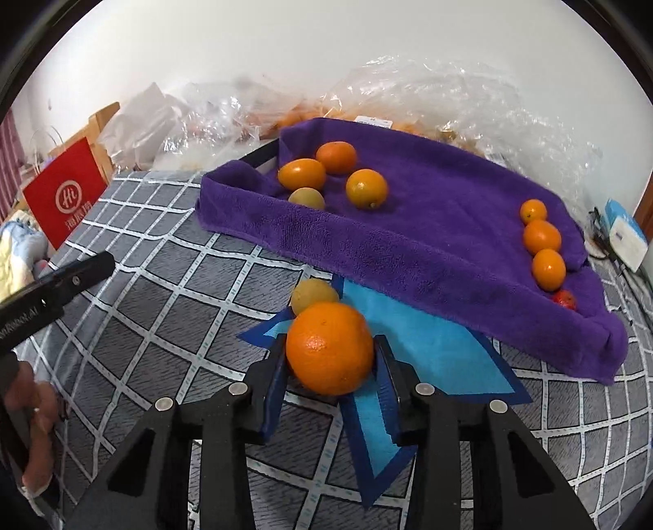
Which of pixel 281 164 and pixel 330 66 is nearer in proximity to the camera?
pixel 281 164

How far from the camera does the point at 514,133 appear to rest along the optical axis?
24.1 centimetres

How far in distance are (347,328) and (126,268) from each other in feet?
0.627

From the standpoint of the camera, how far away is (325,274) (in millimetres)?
158

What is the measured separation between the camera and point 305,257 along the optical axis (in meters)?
0.157

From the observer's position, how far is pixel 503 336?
0.403 feet

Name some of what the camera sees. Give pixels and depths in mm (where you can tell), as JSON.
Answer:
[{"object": "purple towel", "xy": [428, 228], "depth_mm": 184}, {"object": "large orange", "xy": [329, 348], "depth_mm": 92}, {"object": "small red fruit", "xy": [565, 300]}, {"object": "blue star-shaped paper", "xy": [416, 350], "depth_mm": 126}, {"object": "yellowish fruit", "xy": [314, 294], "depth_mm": 127}]

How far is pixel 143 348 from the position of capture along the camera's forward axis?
4.62 inches

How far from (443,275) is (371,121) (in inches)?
10.58

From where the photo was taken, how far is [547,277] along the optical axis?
5.36 inches

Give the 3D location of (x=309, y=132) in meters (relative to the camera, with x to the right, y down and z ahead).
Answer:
(-0.026, -0.171, 0.260)

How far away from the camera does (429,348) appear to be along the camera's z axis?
0.127 metres

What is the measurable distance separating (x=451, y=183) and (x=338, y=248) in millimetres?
181

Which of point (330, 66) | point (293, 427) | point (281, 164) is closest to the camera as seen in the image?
point (293, 427)

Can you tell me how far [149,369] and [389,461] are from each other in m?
0.135

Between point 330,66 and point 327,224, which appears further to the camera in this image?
point 330,66

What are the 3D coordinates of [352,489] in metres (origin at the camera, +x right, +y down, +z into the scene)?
(0.009, 0.091, 0.080)

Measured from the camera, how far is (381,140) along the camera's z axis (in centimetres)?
26.3
